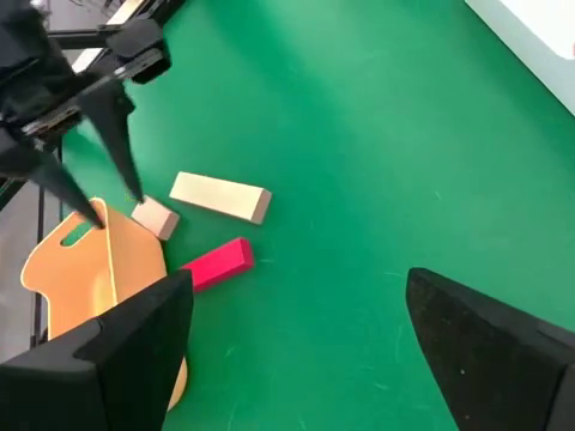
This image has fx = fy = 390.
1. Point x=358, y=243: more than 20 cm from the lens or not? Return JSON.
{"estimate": true}
